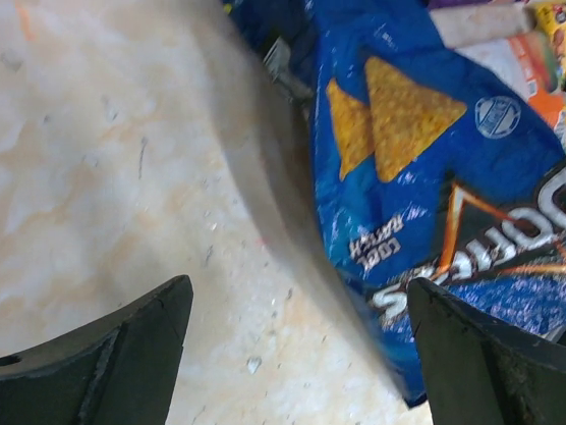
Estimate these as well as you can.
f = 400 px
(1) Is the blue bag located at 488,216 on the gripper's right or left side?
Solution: right
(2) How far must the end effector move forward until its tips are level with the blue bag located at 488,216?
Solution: 2.6 inches
